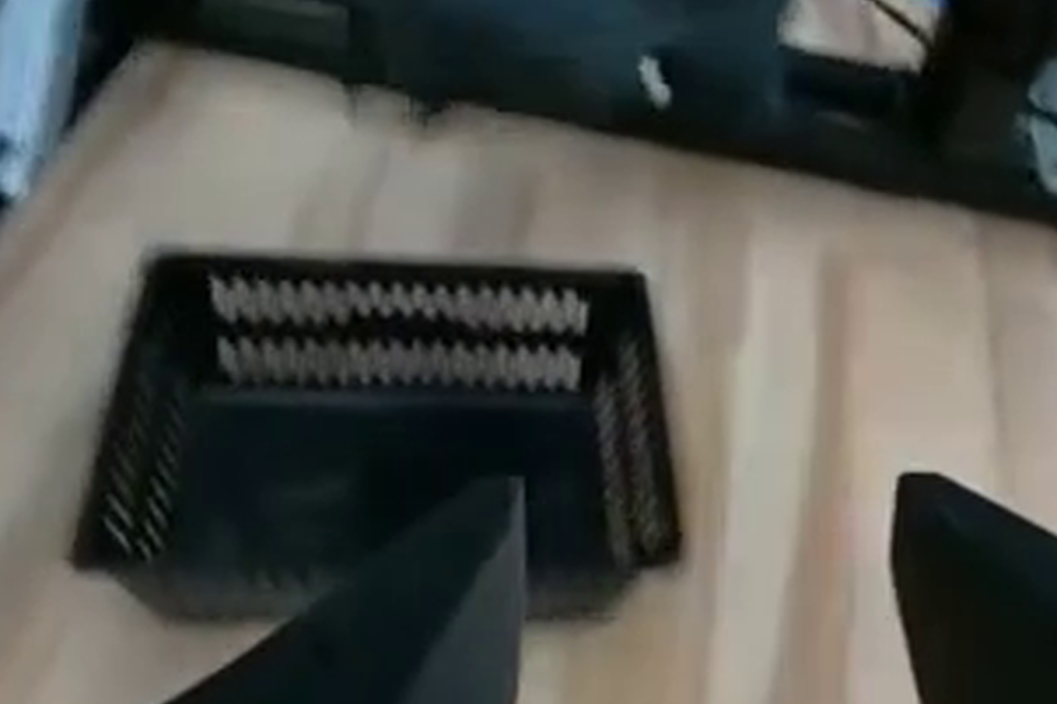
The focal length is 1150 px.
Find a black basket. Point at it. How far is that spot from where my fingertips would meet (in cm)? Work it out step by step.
Where the fingertips would meet: pixel (739, 547), depth ≈ 10.9 cm
Black basket: pixel (337, 387), depth ≈ 37.9 cm
Ahead = object depth - fingertip depth = 37.9 - 10.9 = 27.0 cm
Right of the fingertips ≈ -10.6 cm
Down from the fingertips ≈ -0.7 cm
Straight-line distance = √(ahead² + right² + down²) = √(27.0² + (-10.6)² + (-0.7)²) = 29.0 cm
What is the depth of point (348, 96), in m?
0.494
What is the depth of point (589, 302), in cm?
37.0
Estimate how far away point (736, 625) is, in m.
0.351
